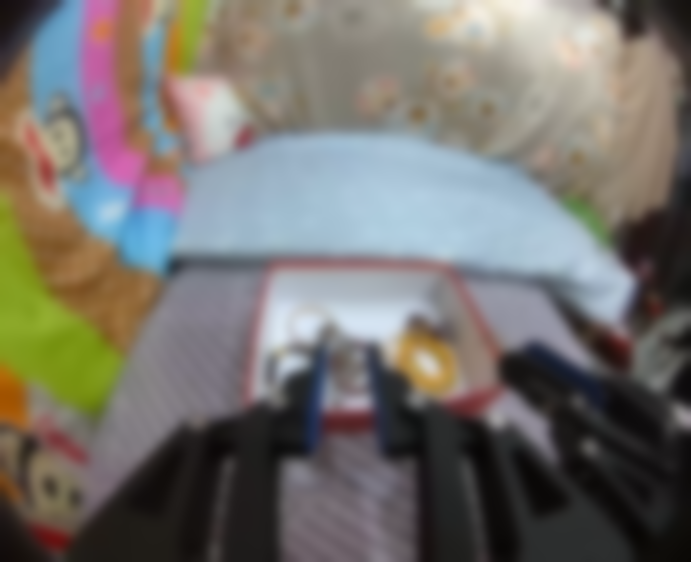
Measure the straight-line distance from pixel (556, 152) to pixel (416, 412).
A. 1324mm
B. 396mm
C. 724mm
A.

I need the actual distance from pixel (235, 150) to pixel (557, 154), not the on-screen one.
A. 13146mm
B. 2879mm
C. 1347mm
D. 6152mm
C.

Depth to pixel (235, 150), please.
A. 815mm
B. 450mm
A.

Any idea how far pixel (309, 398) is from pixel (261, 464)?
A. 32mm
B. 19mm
A.

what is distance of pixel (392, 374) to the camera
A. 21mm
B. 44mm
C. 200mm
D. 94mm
D.

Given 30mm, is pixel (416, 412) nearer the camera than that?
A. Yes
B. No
B.

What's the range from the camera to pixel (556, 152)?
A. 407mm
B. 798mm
B.

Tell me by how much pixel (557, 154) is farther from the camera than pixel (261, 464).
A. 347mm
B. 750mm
B.

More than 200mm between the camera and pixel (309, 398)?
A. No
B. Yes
A.

